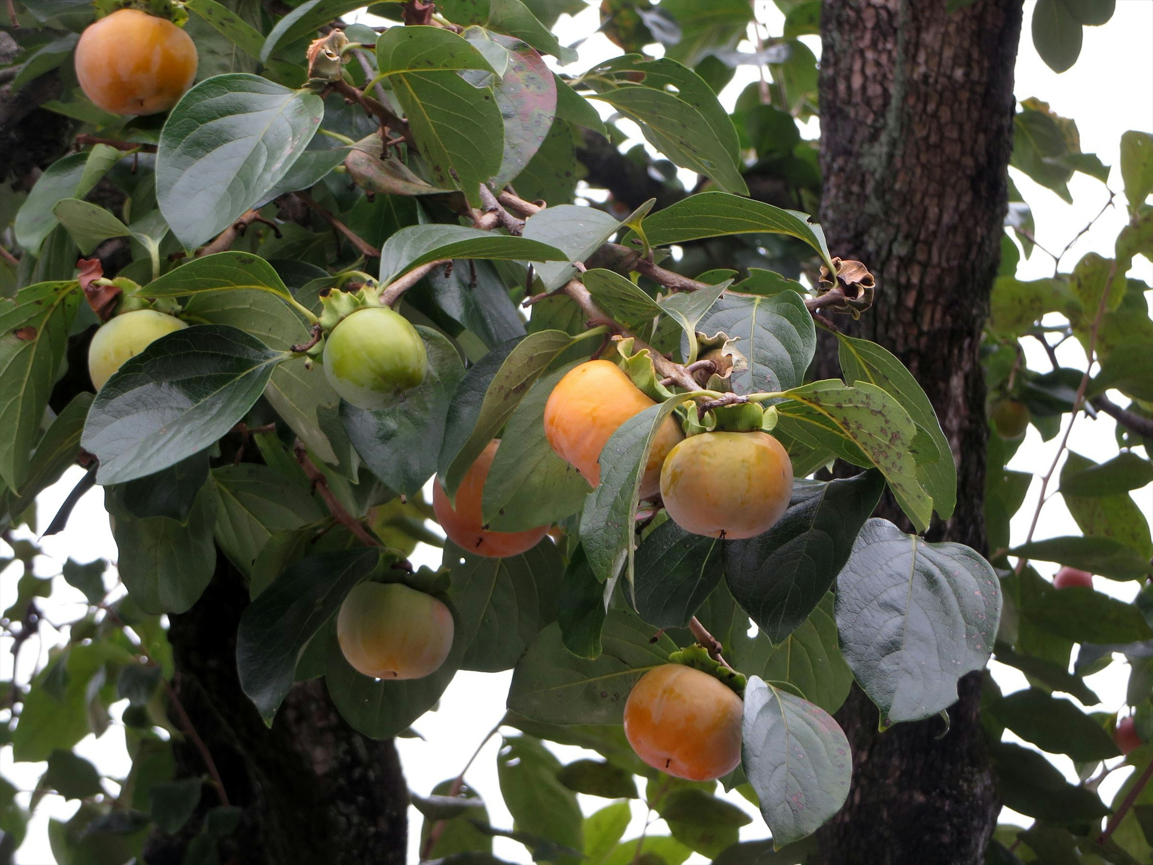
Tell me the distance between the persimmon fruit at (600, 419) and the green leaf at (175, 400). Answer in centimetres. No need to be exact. 22 centimetres.
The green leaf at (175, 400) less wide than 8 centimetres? Yes.
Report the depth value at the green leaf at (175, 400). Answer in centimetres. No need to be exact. 74 centimetres.
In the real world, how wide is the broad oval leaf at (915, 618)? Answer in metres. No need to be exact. 0.09 metres.
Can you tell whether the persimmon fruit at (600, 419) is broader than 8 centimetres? No.
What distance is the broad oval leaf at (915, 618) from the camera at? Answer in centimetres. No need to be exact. 71 centimetres.
